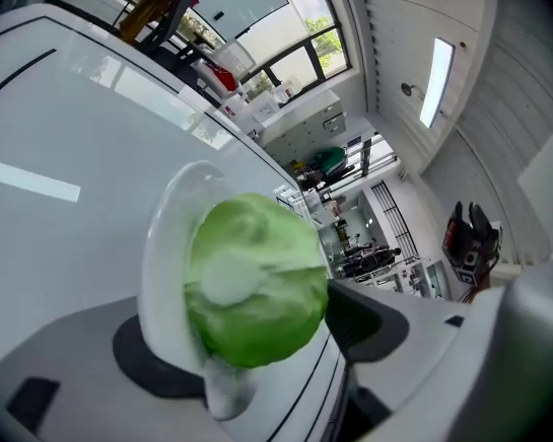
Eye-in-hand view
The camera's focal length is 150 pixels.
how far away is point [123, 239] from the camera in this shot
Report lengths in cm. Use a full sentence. Point [123, 239] sits 8.6 cm from the camera.
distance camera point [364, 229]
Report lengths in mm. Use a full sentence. Seen from the camera, point [364, 229] lies at a depth of 6482 mm.
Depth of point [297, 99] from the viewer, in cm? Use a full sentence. From the lens, point [297, 99] is about 243.1 cm away.
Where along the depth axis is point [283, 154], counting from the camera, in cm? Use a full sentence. The camera is separated from point [283, 154] by 305.8 cm.
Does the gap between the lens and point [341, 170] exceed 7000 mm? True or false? false
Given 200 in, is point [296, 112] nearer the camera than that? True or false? true
